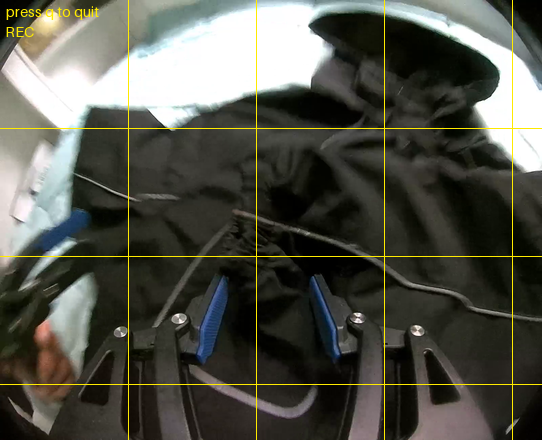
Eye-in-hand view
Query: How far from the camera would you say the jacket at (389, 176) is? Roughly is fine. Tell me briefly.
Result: The camera depth at the jacket at (389, 176) is 14 cm.
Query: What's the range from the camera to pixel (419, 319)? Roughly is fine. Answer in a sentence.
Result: Seen from the camera, pixel (419, 319) lies at a depth of 10 cm.
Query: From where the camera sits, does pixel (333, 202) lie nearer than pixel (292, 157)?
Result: Yes.
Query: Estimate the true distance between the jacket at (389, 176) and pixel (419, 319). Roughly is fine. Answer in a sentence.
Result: The direct distance between the jacket at (389, 176) and pixel (419, 319) works out to 11 cm.
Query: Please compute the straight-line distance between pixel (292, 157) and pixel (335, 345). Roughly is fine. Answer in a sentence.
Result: Taking depth into account, pixel (292, 157) and pixel (335, 345) are 14 cm apart.
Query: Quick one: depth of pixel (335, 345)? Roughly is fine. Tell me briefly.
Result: Pixel (335, 345) appears at a camera distance of 7 cm.
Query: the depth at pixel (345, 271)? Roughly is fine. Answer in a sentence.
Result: From where the picture was taken, pixel (345, 271) is about 13 cm away.
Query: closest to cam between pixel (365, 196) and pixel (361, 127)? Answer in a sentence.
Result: For pixel (365, 196) versus pixel (361, 127), closer to the camera is pixel (365, 196).
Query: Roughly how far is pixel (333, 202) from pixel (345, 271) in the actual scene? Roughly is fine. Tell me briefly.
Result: Between pixel (333, 202) and pixel (345, 271), the distance is 5 cm.
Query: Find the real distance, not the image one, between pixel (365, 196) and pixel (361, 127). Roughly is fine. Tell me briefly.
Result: The 3D distance between pixel (365, 196) and pixel (361, 127) comes to 7 cm.
